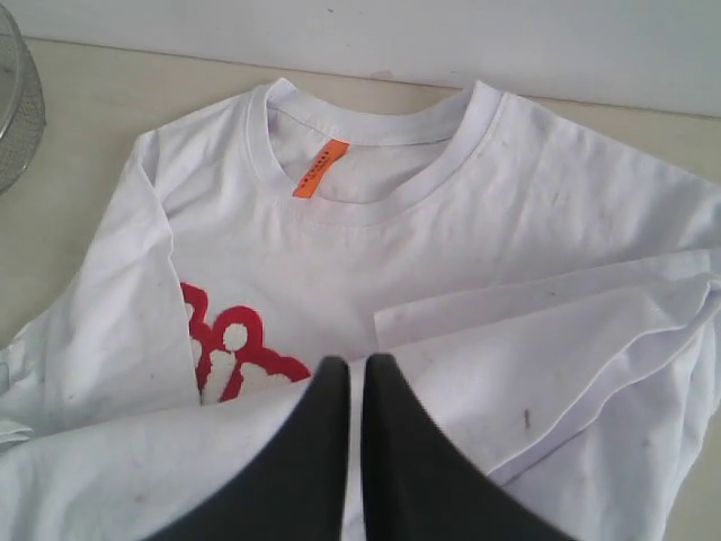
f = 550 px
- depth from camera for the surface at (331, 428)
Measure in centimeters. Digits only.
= 8.5
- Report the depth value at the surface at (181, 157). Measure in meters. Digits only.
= 0.429
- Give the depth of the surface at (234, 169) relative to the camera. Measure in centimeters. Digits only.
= 40.8
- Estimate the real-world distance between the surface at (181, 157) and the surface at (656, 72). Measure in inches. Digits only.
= 12.7
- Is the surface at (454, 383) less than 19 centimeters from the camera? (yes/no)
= No
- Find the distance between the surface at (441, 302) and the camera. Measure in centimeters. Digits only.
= 30.8
